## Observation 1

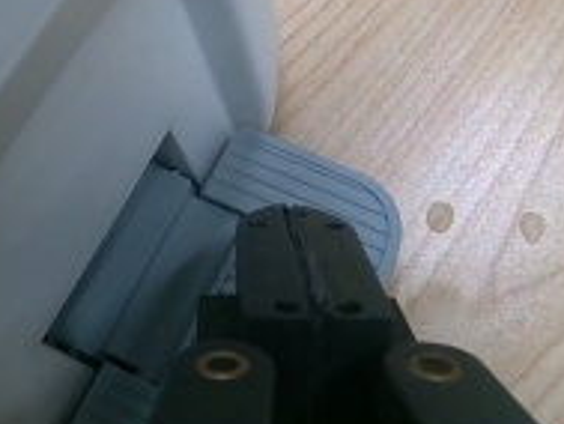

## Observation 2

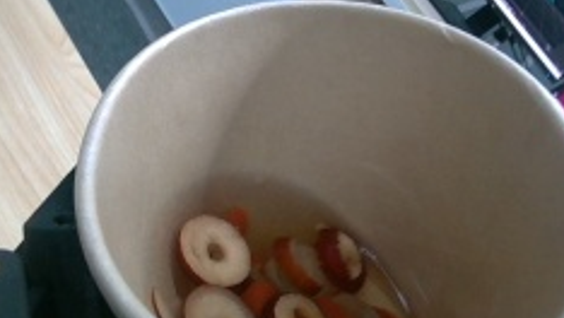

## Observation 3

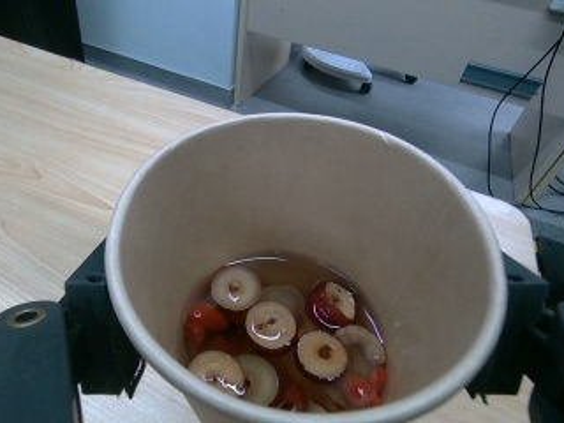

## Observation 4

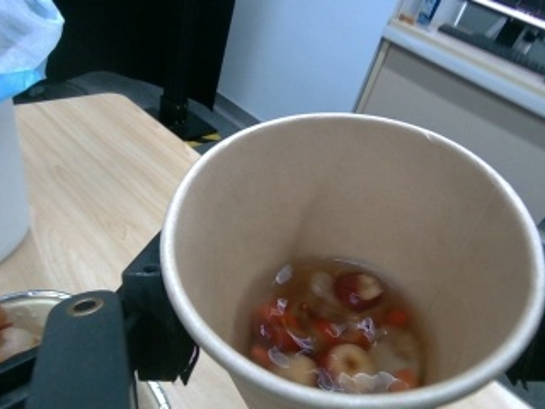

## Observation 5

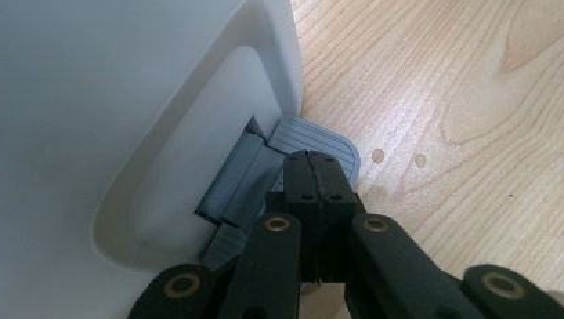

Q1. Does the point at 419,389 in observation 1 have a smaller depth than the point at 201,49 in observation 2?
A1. yes

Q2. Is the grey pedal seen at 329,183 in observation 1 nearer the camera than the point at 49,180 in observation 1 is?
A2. no

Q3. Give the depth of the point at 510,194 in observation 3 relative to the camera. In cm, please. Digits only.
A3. 150

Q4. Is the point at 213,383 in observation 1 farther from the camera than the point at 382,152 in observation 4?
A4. no

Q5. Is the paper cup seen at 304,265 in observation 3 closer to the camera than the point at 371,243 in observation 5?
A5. no

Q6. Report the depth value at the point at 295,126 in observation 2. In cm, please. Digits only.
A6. 12

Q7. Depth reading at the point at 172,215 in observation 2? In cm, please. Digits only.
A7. 10

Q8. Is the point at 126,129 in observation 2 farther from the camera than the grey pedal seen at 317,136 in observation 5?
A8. no

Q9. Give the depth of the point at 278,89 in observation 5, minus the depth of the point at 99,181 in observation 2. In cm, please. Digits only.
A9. 4

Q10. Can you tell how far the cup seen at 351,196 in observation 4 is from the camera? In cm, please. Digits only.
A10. 12

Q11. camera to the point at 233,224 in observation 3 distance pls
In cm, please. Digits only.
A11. 12

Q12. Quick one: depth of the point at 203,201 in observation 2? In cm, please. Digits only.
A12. 12

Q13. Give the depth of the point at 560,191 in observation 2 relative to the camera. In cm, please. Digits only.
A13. 8

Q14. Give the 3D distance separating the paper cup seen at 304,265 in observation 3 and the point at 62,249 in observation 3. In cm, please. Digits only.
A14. 19

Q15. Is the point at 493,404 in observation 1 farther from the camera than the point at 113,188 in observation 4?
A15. no

